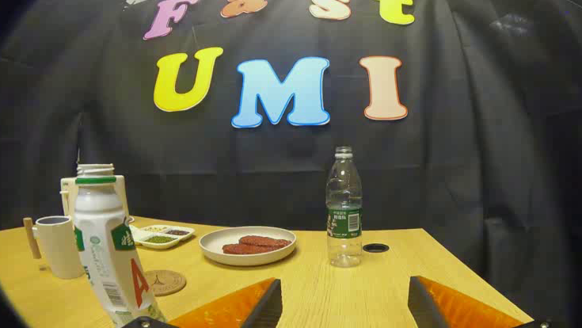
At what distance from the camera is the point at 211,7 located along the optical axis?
1061 mm

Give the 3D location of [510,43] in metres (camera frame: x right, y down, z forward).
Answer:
(0.825, -0.598, 0.651)

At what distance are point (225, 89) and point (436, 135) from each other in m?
0.831

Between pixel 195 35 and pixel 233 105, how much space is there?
524 mm

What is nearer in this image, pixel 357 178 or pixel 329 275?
pixel 329 275

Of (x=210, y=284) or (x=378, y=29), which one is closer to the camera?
(x=210, y=284)

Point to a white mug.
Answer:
[59, 246]

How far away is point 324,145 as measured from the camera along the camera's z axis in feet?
2.964

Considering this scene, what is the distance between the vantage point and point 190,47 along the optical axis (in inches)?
40.88

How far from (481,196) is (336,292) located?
0.746m

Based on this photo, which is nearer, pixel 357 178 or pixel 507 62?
pixel 357 178

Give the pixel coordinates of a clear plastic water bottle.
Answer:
[344,209]

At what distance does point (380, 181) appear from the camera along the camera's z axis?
2.823ft

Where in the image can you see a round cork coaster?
(165, 281)

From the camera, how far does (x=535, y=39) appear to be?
54.7 cm

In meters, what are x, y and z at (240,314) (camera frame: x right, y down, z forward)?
(-0.028, 0.077, 0.100)

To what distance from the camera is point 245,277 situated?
14.83 inches

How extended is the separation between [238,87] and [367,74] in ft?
1.628

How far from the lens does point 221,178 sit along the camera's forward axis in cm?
94.4

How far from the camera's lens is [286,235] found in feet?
1.860
